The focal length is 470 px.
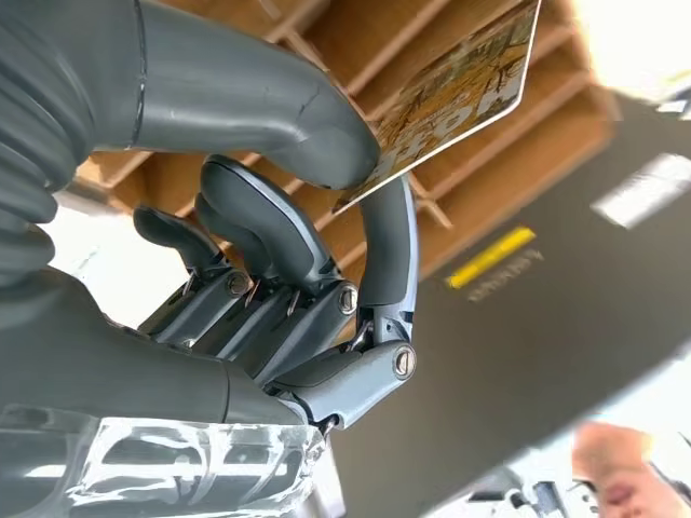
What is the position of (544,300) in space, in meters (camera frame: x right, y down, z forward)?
(0.139, 0.029, 0.316)

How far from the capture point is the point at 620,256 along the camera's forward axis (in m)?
0.304

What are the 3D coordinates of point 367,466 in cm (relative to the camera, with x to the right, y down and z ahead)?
(1.6, 14.4, 31.8)

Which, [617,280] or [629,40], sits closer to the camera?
[617,280]

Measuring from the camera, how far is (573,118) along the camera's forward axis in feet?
0.797

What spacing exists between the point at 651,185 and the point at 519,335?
14.6 cm

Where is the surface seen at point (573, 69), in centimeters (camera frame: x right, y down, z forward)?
(11.2, -9.3, 22.1)

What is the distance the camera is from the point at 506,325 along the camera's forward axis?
0.322 m

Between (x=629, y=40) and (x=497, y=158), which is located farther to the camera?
(x=629, y=40)

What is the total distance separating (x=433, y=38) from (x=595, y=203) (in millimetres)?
206

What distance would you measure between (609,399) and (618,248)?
109 millimetres

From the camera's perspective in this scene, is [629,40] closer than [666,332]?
No

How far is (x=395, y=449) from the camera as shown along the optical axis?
313 millimetres

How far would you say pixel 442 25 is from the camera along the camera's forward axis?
0.690 feet

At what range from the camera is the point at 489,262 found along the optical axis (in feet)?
1.194

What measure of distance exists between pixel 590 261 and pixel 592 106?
0.122m

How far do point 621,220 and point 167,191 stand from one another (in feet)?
0.968

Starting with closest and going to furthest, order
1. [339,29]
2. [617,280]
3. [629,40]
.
1. [339,29]
2. [617,280]
3. [629,40]

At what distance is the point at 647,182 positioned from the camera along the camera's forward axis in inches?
12.74

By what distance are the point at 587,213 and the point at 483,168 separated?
13.5 cm

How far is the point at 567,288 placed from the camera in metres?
0.312

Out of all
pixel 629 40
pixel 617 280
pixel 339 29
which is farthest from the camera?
pixel 629 40

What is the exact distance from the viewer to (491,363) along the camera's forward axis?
311mm
